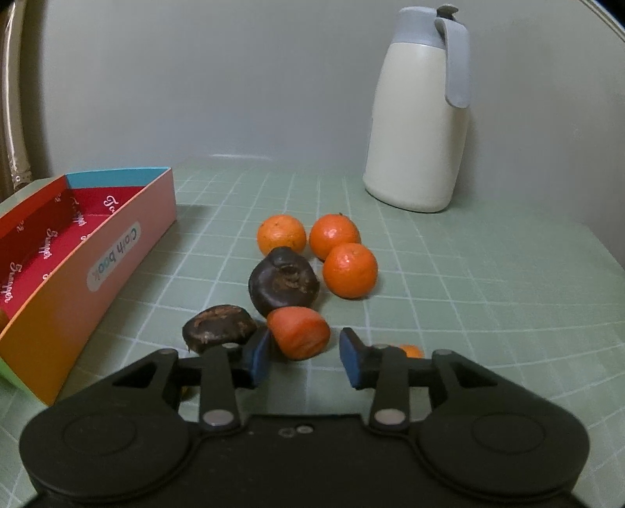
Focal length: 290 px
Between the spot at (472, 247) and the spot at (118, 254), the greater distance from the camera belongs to the spot at (472, 247).
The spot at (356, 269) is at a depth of 0.192 m.
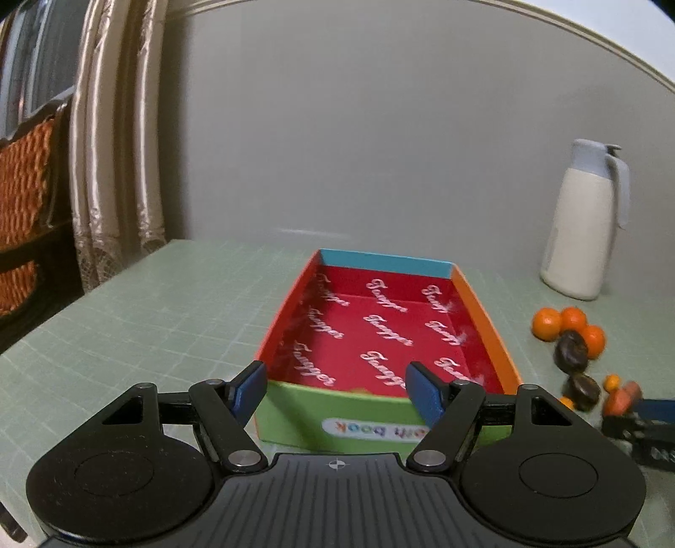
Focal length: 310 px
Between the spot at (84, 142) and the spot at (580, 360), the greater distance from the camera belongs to the spot at (84, 142).
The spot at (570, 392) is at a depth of 0.208 m.
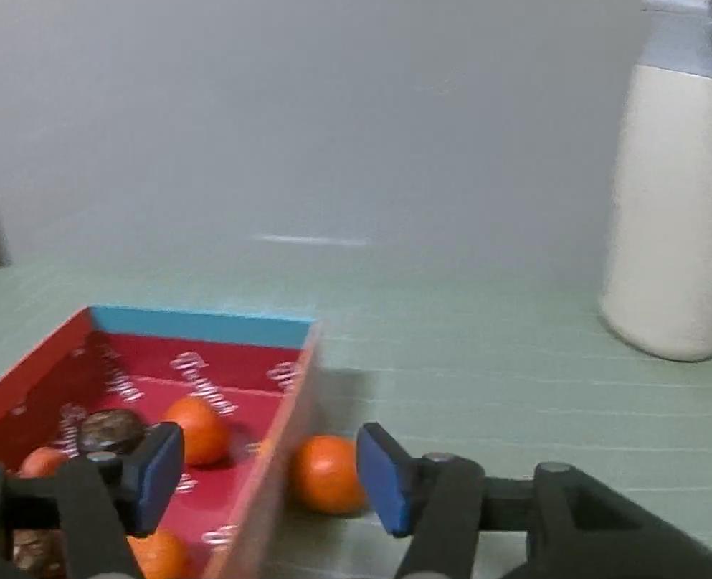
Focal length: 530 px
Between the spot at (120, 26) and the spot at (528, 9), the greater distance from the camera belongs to the spot at (120, 26).
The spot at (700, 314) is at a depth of 0.339 m.
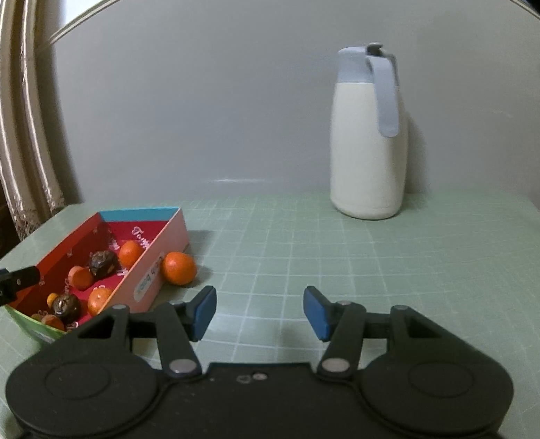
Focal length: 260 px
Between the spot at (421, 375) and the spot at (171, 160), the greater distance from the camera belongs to the spot at (171, 160).
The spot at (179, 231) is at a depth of 0.337 m.
